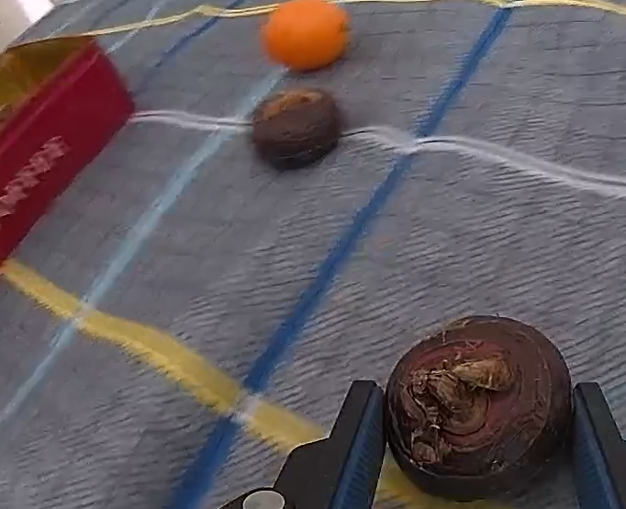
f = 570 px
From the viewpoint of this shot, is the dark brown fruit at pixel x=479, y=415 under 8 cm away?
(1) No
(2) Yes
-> (1) No
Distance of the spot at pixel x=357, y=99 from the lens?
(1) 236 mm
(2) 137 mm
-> (1) 236 mm
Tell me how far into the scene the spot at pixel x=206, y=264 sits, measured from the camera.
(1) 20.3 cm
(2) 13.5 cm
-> (1) 20.3 cm
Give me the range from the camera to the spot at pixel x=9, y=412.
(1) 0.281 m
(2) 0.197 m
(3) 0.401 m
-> (2) 0.197 m
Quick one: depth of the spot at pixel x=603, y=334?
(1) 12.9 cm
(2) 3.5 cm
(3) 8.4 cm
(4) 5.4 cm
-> (1) 12.9 cm
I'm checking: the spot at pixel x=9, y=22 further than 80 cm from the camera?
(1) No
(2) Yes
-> (2) Yes
